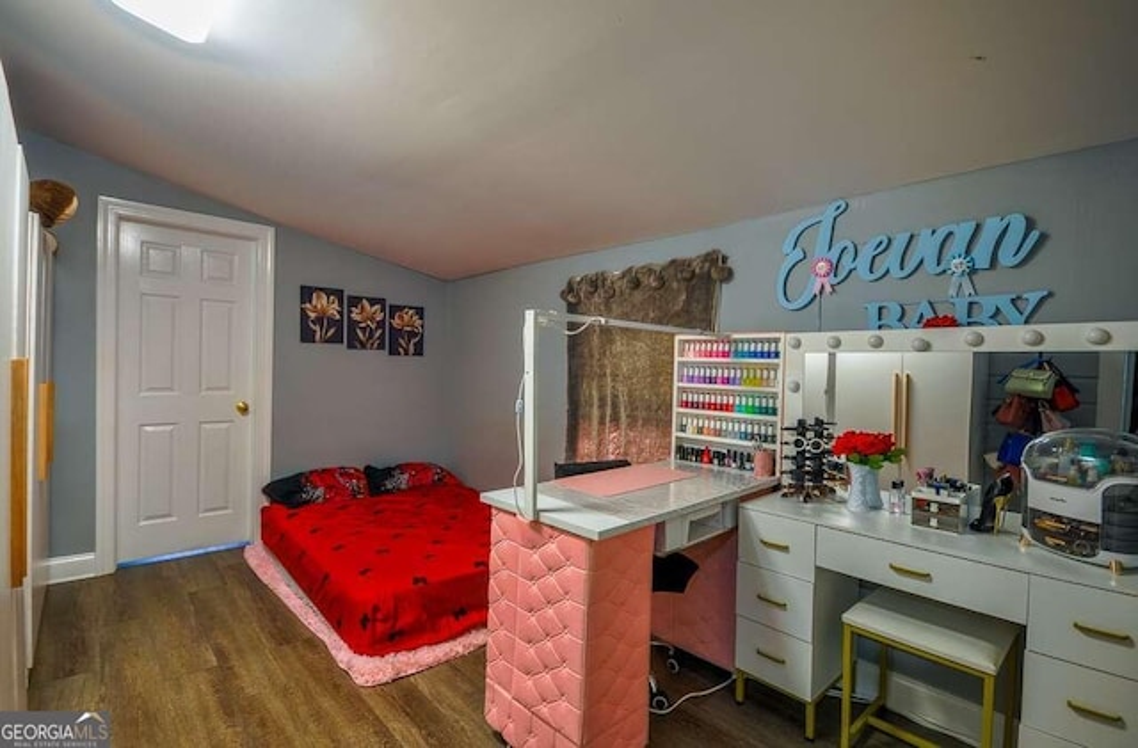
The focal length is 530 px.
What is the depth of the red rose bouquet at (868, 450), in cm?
189.8
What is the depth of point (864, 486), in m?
1.925
